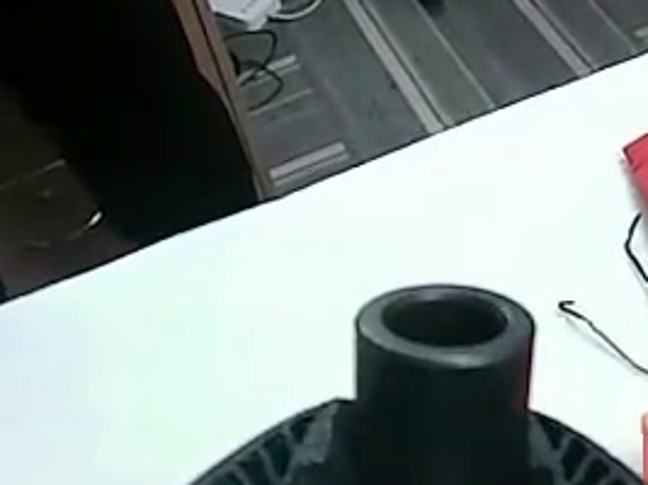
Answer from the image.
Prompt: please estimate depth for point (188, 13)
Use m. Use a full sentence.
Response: Point (188, 13) lies at roughly 1.278 meters from the camera.

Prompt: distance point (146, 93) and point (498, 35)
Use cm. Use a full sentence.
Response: Point (498, 35) lies at a distance from point (146, 93) of about 88.9 centimeters.

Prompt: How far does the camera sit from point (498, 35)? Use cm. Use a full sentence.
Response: Measured from the camera, point (498, 35) is 179.7 centimeters away.

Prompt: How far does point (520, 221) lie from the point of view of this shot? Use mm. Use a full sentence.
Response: From where the picture was taken, point (520, 221) is about 457 millimeters away.

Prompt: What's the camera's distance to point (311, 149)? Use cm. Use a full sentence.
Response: Seen from the camera, point (311, 149) lies at a depth of 170.4 centimeters.

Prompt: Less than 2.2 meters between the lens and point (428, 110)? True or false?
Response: True.

